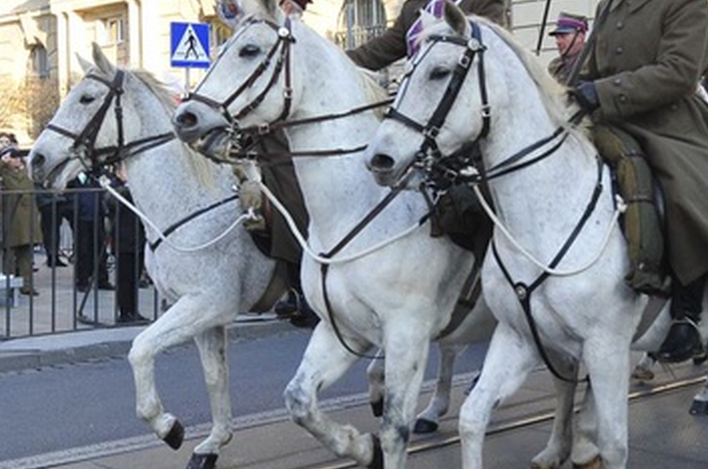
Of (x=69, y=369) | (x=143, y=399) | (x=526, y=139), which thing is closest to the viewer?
(x=526, y=139)

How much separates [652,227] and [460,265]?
1.09 meters

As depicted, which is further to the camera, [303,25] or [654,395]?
[654,395]

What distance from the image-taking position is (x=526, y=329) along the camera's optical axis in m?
5.39

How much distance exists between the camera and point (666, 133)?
5600 mm

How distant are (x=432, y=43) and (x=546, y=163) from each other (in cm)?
71

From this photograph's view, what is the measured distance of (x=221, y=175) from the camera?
7.36m

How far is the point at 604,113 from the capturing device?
537cm

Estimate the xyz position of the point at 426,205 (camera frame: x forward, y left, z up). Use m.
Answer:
(5.90, -0.34, 0.14)

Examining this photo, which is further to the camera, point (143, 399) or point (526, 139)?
point (143, 399)

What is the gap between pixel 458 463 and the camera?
7.07 m

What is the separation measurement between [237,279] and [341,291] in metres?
1.42

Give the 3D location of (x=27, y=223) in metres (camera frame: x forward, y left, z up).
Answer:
(15.87, 4.10, 0.14)

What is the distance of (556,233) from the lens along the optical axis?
5234mm

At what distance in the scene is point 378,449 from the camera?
6.36 m

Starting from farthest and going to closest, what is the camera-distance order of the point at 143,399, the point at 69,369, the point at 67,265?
the point at 67,265, the point at 69,369, the point at 143,399

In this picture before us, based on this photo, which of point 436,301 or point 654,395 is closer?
point 436,301

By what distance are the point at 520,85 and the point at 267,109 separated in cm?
123

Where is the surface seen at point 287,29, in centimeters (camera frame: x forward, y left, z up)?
(587, 31, 97)

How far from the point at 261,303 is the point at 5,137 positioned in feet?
41.3

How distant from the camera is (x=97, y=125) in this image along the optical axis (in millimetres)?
7413

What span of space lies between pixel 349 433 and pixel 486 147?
1.68 metres

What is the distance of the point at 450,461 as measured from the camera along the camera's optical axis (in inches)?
281
